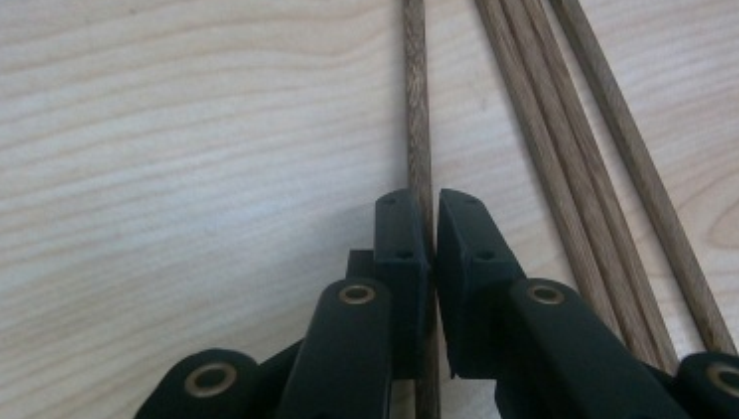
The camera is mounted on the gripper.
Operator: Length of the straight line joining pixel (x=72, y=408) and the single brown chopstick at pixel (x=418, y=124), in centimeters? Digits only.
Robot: 11.7
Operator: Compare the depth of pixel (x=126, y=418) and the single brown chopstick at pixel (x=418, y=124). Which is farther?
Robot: single brown chopstick at pixel (x=418, y=124)
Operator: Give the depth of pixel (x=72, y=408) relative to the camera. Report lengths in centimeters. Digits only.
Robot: 10.6
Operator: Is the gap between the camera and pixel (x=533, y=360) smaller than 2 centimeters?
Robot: no
